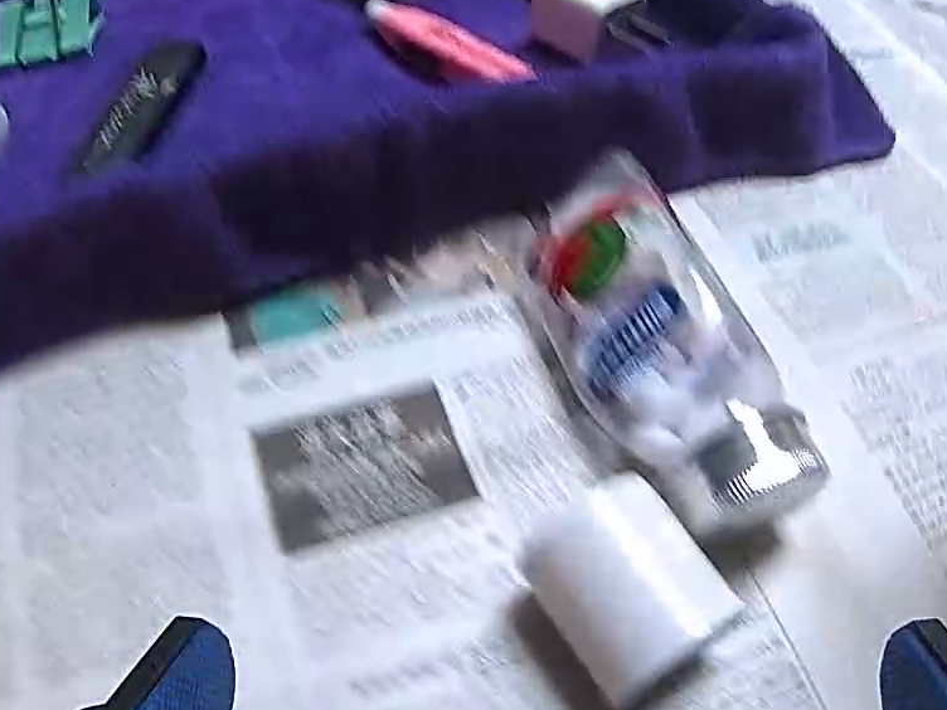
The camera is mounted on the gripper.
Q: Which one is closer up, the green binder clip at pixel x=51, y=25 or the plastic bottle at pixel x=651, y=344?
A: the plastic bottle
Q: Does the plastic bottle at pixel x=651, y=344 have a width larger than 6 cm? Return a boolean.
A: false
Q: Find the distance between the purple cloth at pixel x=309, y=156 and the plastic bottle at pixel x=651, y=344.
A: 8.4 cm
